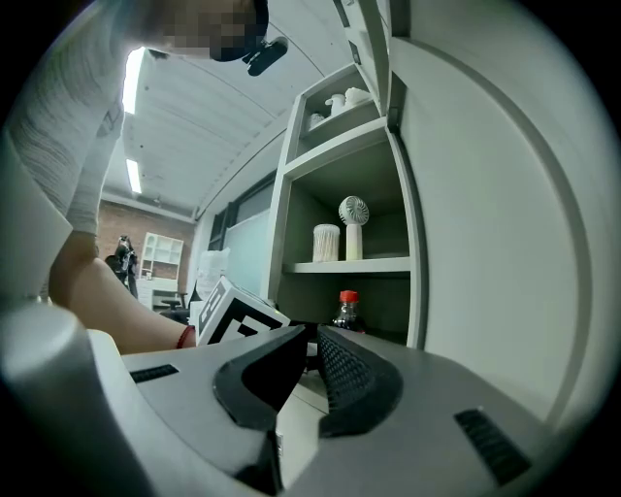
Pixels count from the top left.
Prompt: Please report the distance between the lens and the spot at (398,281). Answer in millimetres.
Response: Depth: 490 millimetres.

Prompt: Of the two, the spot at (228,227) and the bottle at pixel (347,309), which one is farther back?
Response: The spot at (228,227).

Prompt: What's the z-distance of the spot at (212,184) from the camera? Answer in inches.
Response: That's 98.6 inches.

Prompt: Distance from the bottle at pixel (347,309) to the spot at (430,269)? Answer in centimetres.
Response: Roughly 14.3 centimetres.

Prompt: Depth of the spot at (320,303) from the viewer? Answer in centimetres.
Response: Its depth is about 45.9 centimetres.

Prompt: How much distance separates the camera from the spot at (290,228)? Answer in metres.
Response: The camera is 0.366 metres from the spot at (290,228).

